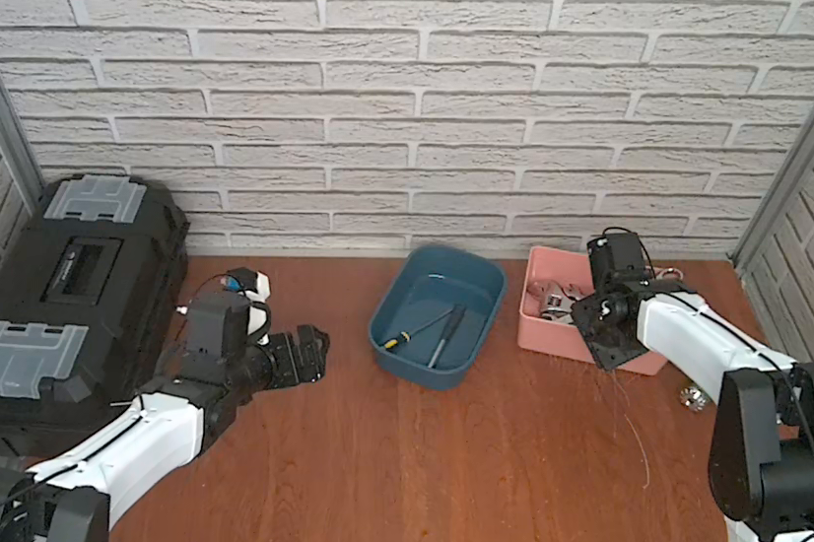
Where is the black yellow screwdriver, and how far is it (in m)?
(399, 337), 1.102 m
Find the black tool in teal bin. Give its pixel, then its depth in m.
(447, 314), 1.141 m
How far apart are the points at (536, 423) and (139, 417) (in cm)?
60.9
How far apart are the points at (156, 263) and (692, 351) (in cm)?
73.3
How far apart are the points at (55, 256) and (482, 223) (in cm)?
67.7
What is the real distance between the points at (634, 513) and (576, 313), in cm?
27.3
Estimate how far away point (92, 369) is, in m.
0.87
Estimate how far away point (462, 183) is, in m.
1.16
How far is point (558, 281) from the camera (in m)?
1.16
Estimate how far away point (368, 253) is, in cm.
124.9
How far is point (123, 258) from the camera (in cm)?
98.6
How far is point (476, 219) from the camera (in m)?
1.21
